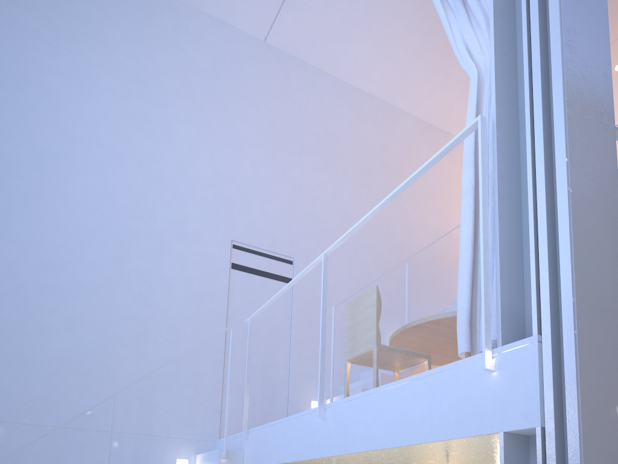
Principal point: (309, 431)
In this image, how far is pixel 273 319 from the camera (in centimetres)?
271

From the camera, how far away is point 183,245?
2510 mm

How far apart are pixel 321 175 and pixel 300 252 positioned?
0.53m

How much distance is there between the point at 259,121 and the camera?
2802 mm

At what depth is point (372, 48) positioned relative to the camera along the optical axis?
2903mm

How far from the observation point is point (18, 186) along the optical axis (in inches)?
86.0

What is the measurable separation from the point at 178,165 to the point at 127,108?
34 centimetres

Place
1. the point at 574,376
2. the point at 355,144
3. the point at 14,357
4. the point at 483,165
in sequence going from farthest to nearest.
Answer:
the point at 355,144 → the point at 14,357 → the point at 483,165 → the point at 574,376

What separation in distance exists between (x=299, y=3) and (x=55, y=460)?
268cm

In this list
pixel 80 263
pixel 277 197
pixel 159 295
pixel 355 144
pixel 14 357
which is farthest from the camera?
pixel 355 144

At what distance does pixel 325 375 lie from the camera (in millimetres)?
2814

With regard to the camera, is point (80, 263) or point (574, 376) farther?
point (80, 263)

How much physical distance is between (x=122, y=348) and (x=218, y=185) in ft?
3.45

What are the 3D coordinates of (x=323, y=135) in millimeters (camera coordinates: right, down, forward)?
(86, -1788, 3001)

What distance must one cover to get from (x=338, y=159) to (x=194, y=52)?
3.12 feet

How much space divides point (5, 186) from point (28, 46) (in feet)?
2.32

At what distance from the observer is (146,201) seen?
2.45m

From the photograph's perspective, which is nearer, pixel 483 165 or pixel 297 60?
pixel 483 165

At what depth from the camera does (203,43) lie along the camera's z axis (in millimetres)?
2694

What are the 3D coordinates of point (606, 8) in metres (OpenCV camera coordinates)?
(0.59, -0.83, 0.98)

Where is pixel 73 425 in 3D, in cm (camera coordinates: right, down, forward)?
(-103, -3, 218)

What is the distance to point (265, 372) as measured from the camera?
2647 mm

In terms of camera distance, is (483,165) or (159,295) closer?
(483,165)
